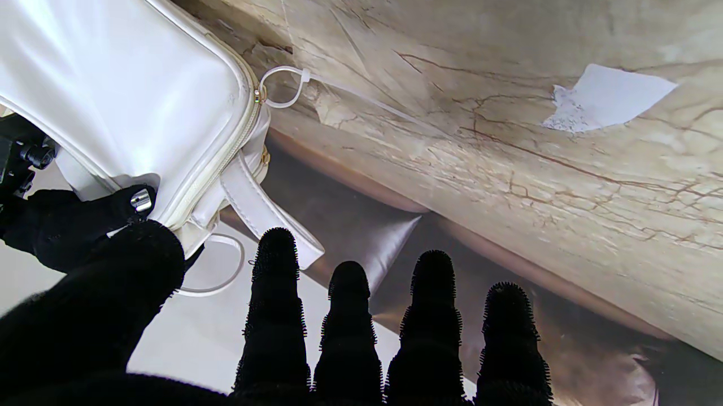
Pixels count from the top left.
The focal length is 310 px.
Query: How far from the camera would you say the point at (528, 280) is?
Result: 0.498 m
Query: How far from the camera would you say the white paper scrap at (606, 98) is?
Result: 0.109 m
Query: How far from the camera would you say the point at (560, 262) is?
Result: 0.396 m
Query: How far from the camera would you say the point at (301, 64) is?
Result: 0.226 m
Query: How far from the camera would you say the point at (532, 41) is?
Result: 0.103 m
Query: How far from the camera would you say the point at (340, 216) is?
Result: 0.585 m
